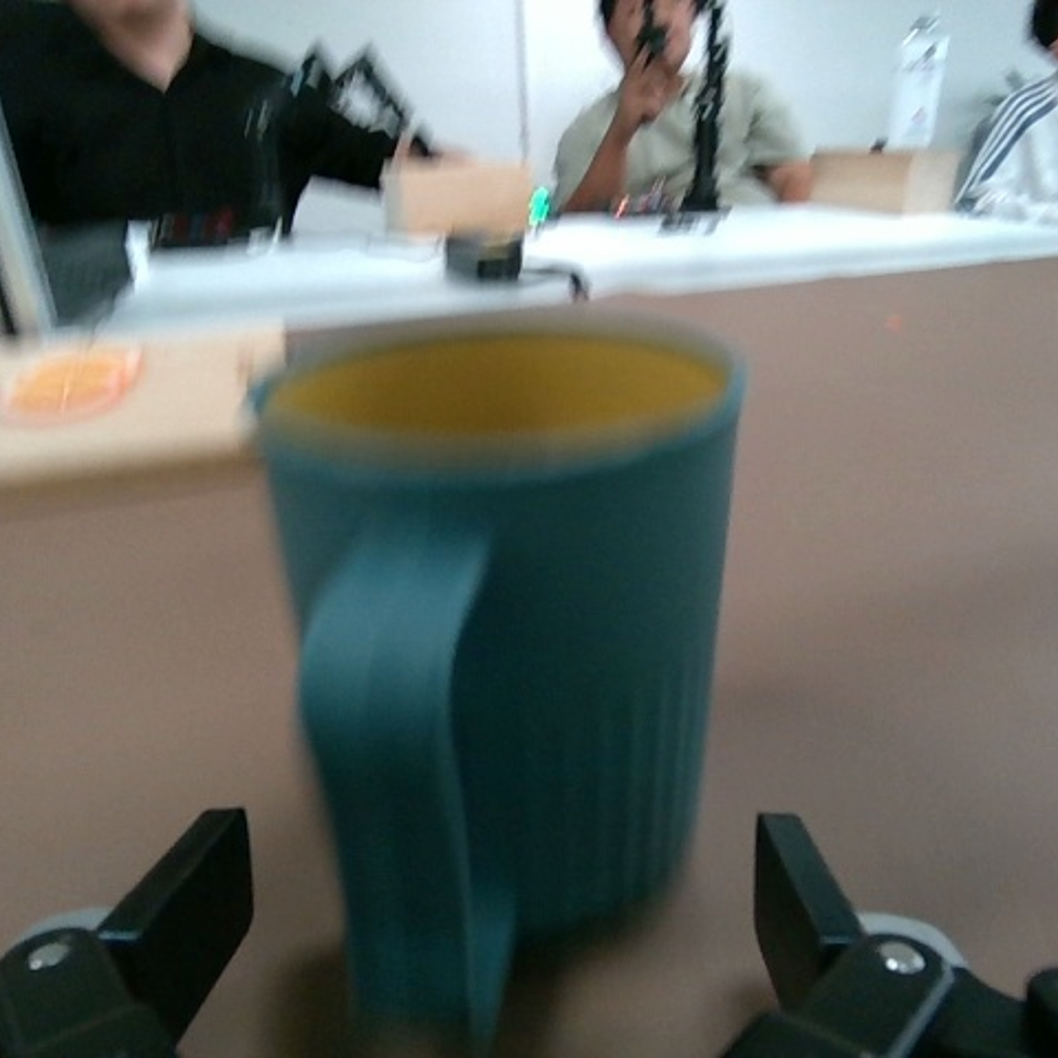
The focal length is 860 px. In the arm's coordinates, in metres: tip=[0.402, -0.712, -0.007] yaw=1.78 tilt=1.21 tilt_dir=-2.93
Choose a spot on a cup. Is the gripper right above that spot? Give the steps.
Cup: pixel (505, 660)
Spot straight below the gripper: (502, 870)
Error right in the picture: about 0.004 m
Error up in the picture: about -0.016 m, ignoring height (the point only appears above the landing spot because of the viewpoint)
Picture right, in the arm's axes = (cos(yaw), sin(yaw)) = (cos(1.78), sin(1.78)) = (-0.208, 0.978)
Picture up, in the arm's axes = (-sin(yaw), cos(yaw)) = (-0.978, -0.208)
Move = error right * picture right + error up * picture up = 0.004 * (-0.208, 0.978) + (-0.016) * (-0.978, -0.208) = (0.015, 0.007) m
Goal = tip + move = (0.402, -0.712) + (0.015, 0.007) = (0.417, -0.705) m
Distance to move = sqrt(0.015^2 + 0.007^2) = 0.017 m
Lined up (within 0.02 m)? 0.017 < 0.02, so yes
